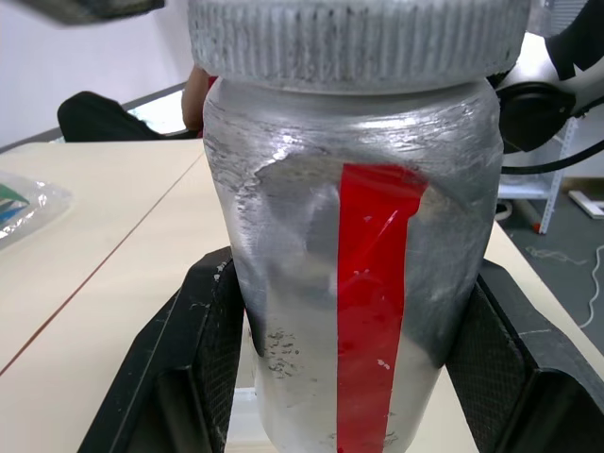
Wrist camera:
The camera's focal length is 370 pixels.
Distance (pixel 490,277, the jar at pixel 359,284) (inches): 1.2
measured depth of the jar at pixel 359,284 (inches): 2.4
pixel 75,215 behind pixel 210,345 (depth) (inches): 13.6
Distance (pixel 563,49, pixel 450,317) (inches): 9.9
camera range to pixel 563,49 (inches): 9.3
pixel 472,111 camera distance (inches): 2.3
